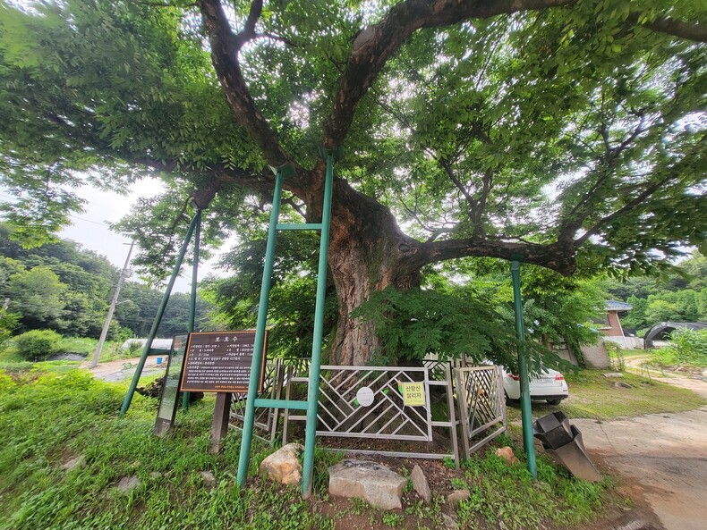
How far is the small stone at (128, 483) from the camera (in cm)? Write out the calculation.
Opposite edges: (117, 489), (138, 478)
Actual span ~ 25.8 cm
Span in the image = sqrt((138 - 117)**2 + (489 - 478)**2) = 24 px
Focal length ~ 270 px
Depth = focal length * actual span / span in the image = 270 * 25.8 / 24 = 290.2 cm
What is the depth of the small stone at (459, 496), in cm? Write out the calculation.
Opposite edges: (447, 498), (469, 494)
Actual span ~ 24.6 cm
Span in the image = sqrt((469 - 447)**2 + (498 - 494)**2) = 22 px
Depth = focal length * actual span / span in the image = 270 * 24.6 / 22 = 301.9 cm
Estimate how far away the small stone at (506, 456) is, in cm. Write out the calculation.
Opposite edges: (497, 448), (518, 461)
Actual span ~ 35.8 cm
Span in the image = sqrt((518 - 497)**2 + (461 - 448)**2) = 25 px
Depth = focal length * actual span / span in the image = 270 * 35.8 / 25 = 386.6 cm
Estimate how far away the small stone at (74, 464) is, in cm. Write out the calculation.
Opposite edges: (62, 468), (84, 457)
Actual span ~ 29.7 cm
Span in the image = sqrt((84 - 62)**2 + (468 - 457)**2) = 25 px
Depth = focal length * actual span / span in the image = 270 * 29.7 / 25 = 320.8 cm
